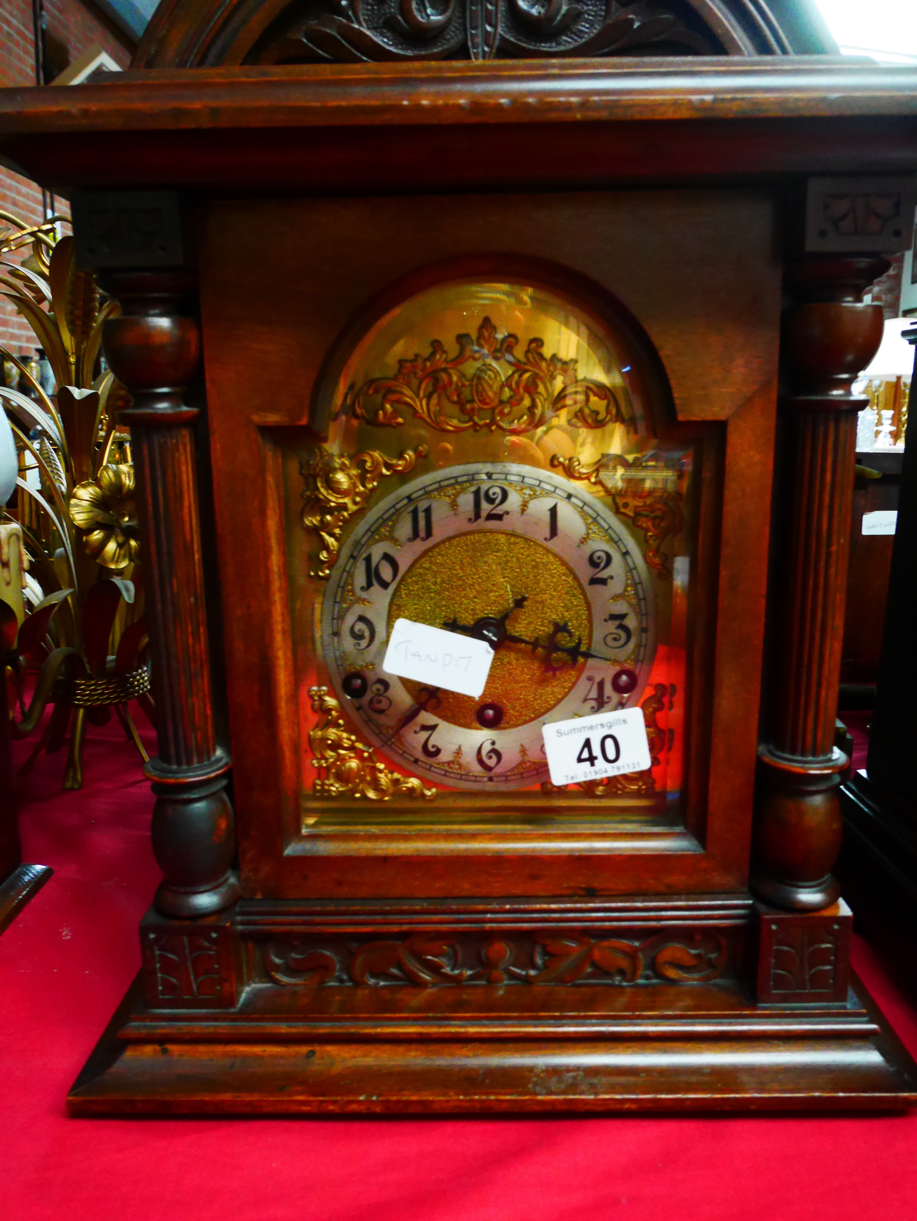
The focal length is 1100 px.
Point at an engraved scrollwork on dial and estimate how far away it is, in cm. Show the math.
Pixel: (486, 388)
Edges: (347, 388), (613, 391)
Size in the image = √((613 - 347)² + (391 - 388)²) = 266 px
True size ≈ 10.9 cm
Depth = focal length × true size / size in the image = 1100 × 10.9 / 266 = 45.1 cm
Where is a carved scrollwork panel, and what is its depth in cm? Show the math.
Pixel: (501, 959)
Edges: (263, 959), (732, 955)
Size in the image = √((732 - 263)² + (959 - 955)²) = 469 px
True size ≈ 20.7 cm
Depth = focal length × true size / size in the image = 1100 × 20.7 / 469 = 48.6 cm
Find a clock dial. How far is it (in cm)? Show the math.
Pixel: (498, 597)
Edges: (352, 714), (623, 526)
Size in the image = √((623 - 352)² + (714 - 526)²) = 330 px
True size ≈ 14.2 cm
Depth = focal length × true size / size in the image = 1100 × 14.2 / 330 = 47.3 cm
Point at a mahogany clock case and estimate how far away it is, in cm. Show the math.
Pixel: (279, 421)
Edges: (464, 895), (503, 197)
Size in the image = √((503 - 464)² + (895 - 197)²) = 699 px
True size ≈ 28.4 cm
Depth = focal length × true size / size in the image = 1100 × 28.4 / 699 = 44.7 cm
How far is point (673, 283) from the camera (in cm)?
43.2
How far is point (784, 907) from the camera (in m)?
0.470
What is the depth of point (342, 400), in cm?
45.4
